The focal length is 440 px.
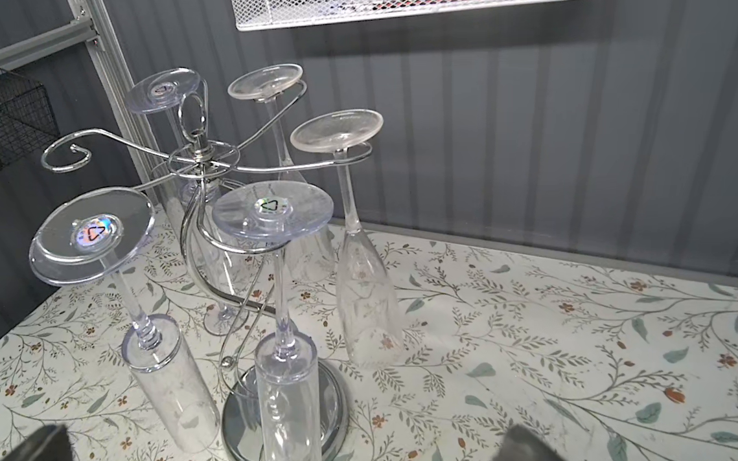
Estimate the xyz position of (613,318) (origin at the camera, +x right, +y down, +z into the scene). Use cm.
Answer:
(27.8, 9.4, 59.0)

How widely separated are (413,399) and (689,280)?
37.2 cm

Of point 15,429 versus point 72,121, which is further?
point 72,121

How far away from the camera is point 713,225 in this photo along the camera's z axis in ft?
2.039

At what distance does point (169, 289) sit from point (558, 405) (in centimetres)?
56.6

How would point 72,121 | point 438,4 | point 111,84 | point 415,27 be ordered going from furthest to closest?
point 111,84 → point 72,121 → point 415,27 → point 438,4

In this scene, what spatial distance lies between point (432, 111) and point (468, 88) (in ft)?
0.189

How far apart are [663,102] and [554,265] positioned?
223 mm

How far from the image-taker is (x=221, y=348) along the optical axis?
0.595 metres

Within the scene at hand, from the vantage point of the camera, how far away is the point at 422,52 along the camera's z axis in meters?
0.607

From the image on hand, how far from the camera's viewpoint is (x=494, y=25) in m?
0.560

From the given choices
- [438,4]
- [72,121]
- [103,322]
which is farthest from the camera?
[72,121]

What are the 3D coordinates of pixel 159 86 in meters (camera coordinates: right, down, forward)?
(-0.193, -0.124, 0.366)

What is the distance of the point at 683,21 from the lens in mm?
507

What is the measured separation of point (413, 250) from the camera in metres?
0.716

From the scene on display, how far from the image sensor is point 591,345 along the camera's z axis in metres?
0.562

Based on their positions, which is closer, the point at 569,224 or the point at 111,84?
the point at 569,224

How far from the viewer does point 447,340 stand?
579mm

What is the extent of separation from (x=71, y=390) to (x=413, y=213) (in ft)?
1.913

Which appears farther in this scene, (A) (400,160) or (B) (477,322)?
(A) (400,160)

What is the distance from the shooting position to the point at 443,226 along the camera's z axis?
2.518ft

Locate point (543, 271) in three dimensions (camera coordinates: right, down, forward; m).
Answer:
(0.228, 0.050, 0.655)

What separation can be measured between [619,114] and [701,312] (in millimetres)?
229
